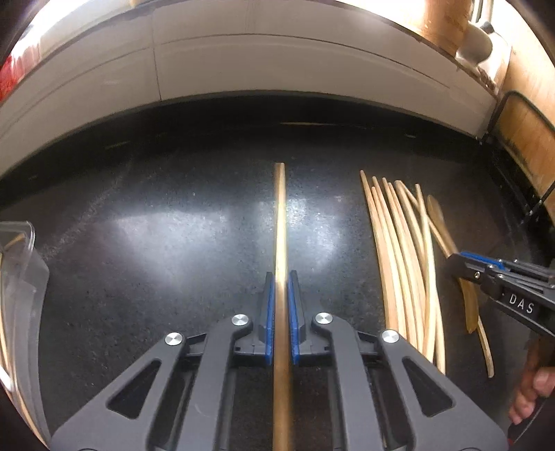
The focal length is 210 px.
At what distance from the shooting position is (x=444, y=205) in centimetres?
19.5

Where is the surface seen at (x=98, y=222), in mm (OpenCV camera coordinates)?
(-157, -2, 138)

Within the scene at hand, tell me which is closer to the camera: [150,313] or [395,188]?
[150,313]

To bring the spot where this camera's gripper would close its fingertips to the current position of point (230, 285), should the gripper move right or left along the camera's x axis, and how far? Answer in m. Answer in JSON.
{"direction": "left", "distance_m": 0.029}

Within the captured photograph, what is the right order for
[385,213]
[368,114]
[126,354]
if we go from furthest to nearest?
[368,114] > [385,213] > [126,354]

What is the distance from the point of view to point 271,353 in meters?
0.068

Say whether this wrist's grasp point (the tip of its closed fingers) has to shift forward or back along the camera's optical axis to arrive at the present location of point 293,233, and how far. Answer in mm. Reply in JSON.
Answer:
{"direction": "forward", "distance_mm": 22}

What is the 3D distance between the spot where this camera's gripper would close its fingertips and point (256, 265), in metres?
0.017

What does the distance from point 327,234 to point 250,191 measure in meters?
0.070

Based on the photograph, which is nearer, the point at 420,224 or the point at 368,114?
the point at 420,224

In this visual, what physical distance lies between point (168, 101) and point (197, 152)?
87 millimetres

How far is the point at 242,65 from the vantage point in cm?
18.8

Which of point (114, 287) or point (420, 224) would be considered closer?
point (114, 287)

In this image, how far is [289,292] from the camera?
0.334 feet

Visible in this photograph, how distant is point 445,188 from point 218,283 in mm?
286

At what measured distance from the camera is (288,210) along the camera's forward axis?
0.164 meters

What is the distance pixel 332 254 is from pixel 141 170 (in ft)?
0.632

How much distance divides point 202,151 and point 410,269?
21.5cm

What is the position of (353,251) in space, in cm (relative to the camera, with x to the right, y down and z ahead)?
(5.5, 2.0, 14.8)

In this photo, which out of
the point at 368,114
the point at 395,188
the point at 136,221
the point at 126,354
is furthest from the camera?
the point at 368,114

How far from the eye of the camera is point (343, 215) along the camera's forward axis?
0.547 feet

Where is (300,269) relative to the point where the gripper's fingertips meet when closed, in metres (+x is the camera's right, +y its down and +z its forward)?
(0.015, -0.005, 0.006)

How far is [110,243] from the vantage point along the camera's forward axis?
0.423 feet

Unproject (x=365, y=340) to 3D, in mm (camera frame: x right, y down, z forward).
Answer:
(34, 45, 69)

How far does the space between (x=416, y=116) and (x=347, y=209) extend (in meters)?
0.254

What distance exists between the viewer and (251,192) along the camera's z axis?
171 millimetres

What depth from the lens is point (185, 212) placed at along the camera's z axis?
0.154 meters
